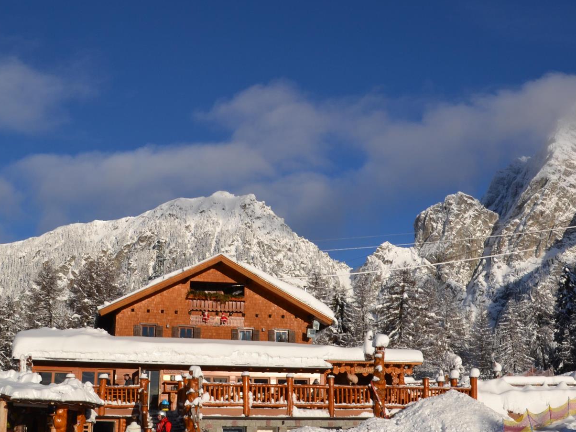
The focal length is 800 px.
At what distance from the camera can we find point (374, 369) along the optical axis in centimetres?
2702

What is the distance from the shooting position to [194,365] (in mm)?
24247

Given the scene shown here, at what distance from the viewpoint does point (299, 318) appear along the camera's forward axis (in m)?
37.6

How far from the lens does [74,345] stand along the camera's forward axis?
1215 inches

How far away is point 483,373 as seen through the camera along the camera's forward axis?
70253mm

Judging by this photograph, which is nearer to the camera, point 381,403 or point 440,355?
point 381,403

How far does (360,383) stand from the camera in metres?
33.9

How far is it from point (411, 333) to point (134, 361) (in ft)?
91.5

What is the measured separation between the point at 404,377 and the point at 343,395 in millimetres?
5286

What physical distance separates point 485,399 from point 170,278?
53.7 ft

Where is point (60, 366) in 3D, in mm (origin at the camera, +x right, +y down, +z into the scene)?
(-8728, 5816, 31639)

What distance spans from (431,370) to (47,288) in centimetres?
2923

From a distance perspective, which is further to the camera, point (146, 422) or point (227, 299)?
point (227, 299)

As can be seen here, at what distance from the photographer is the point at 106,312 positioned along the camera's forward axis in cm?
3660

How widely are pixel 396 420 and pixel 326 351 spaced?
8.52 metres

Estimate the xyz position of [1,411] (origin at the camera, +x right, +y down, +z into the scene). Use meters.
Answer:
(-7.41, 5.07, 21.45)

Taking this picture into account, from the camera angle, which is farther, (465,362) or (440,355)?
(465,362)

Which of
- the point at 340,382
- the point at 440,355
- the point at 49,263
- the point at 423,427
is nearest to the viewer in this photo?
the point at 423,427

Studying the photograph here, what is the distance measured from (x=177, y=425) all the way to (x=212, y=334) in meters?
10.9

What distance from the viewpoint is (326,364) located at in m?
31.5

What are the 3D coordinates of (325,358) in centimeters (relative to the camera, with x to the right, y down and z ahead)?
(149, 555, 3116)

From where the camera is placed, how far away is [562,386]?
2560cm

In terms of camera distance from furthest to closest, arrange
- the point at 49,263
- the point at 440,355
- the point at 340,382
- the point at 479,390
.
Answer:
the point at 49,263
the point at 440,355
the point at 340,382
the point at 479,390
